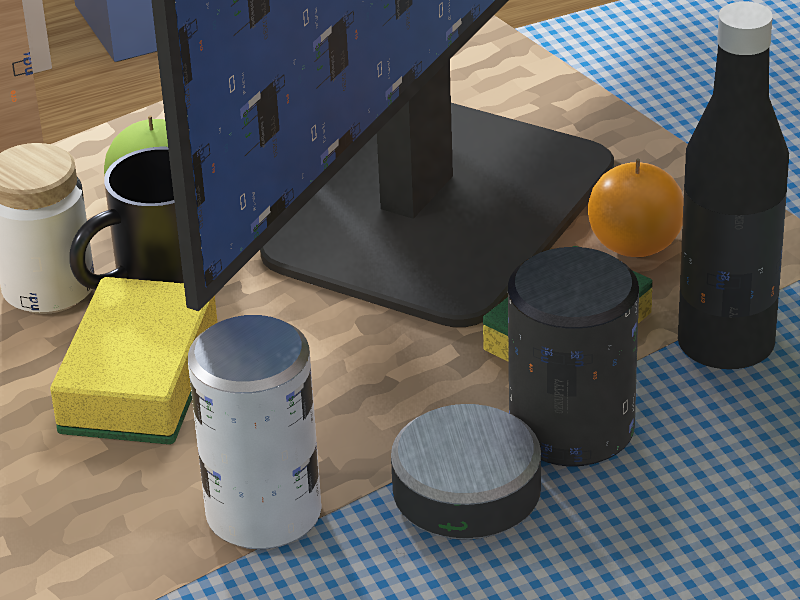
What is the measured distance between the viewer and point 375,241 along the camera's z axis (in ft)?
5.103

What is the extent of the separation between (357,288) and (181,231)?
0.776 ft

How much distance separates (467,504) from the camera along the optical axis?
52.00 inches

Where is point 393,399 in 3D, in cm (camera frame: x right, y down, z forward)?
(-0.4, 6.0, 144.3)

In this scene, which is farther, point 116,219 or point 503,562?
point 116,219

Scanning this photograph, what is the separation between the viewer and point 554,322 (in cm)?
132.3

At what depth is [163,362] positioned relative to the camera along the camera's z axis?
1.421 meters

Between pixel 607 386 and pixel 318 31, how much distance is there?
26.1 cm

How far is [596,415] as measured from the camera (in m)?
1.362

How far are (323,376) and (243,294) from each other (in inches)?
3.97

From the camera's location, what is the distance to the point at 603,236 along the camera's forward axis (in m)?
1.528

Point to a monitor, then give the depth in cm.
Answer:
(312, 110), 138.5 cm

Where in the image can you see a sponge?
[130, 363]

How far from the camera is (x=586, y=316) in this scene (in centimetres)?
132.2

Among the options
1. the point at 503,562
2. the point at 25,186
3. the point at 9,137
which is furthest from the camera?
the point at 9,137

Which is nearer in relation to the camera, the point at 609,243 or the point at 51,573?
the point at 51,573

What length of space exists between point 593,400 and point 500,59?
1.502ft

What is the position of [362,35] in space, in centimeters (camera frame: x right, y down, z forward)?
(-2.2, -15.7, 141.4)

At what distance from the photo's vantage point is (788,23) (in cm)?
177.3
